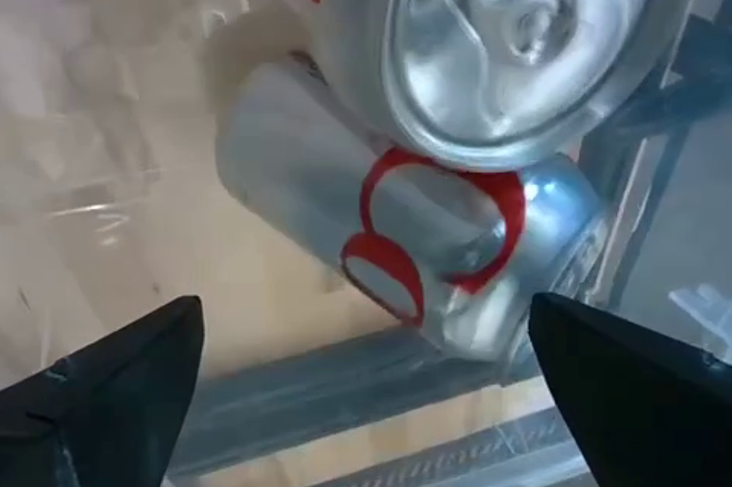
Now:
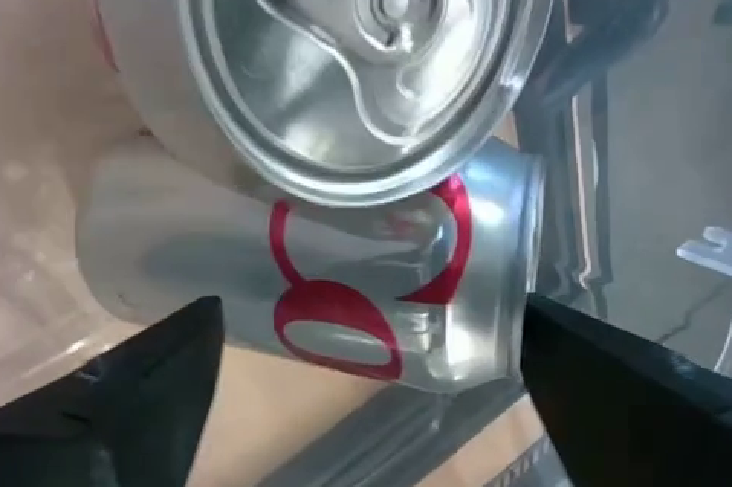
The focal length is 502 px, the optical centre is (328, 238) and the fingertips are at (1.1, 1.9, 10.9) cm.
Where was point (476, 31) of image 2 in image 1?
[586, 62]
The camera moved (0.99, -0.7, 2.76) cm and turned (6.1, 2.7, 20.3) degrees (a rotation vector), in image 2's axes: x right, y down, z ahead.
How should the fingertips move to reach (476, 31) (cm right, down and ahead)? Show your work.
Same point in image 1: (586, 62)
Lens distortion: small, but the parallax is too slight for a reliable depth
Depth ≈ 9.0 cm
Right of the camera = (x − centre x) × depth ÷ focal length = (476 − 328) × 9.0 ÷ 502 = 2.7 cm
Down from the camera = (y − centre y) × depth ÷ focal length = (31 − 238) × 9.0 ÷ 502 = -3.7 cm
From the fingertips = (right, down, depth) − fingertips = (2.7, -3.7, 9.0) − (1.1, 1.9, 10.9) = (1.6, -5.6, -1.9) cm
Is that point where the fingertips would close? no
